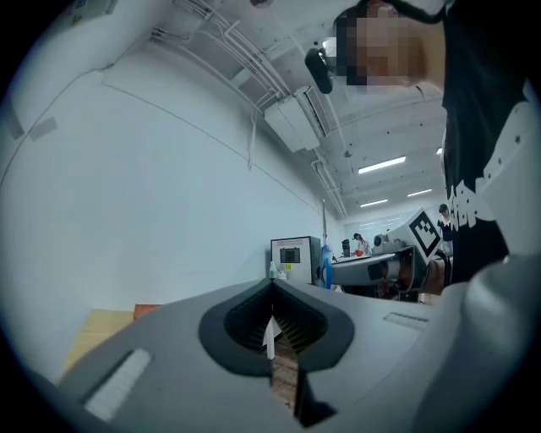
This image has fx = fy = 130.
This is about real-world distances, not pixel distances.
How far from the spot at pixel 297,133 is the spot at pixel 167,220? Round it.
The actual distance between the spot at pixel 167,220 and the spot at pixel 297,133 is close to 87 inches.
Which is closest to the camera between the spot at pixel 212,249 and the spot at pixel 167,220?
Looking at the spot at pixel 212,249 and the spot at pixel 167,220, what sits nearer the lens is the spot at pixel 167,220.
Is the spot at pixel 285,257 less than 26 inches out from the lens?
no
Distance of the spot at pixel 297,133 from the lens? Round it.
The distance between the lens and the spot at pixel 297,133 is 75 inches.
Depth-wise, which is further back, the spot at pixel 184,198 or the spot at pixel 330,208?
Looking at the spot at pixel 184,198 and the spot at pixel 330,208, the one further back is the spot at pixel 330,208.
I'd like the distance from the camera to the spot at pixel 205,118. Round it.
The spot at pixel 205,118 appears at a camera distance of 41 inches.
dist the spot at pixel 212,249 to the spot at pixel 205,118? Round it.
The estimated distance from the spot at pixel 205,118 to the spot at pixel 212,249 is 50 inches.
